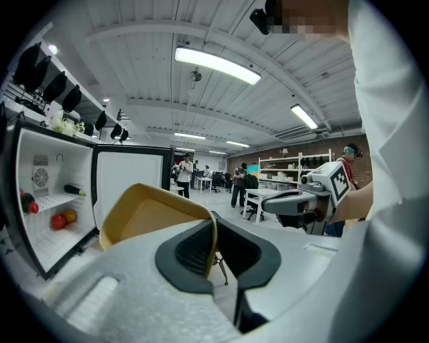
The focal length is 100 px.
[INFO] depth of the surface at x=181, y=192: 2.84 m
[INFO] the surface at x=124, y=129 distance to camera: 1.47 m
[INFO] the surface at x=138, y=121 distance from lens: 3.05 m
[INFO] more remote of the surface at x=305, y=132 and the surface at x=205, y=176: The surface at x=205, y=176
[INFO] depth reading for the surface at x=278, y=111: 2.30 m
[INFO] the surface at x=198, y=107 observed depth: 2.63 m
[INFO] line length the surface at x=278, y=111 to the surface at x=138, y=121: 4.72 m
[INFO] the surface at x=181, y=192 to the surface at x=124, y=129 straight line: 2.13 m
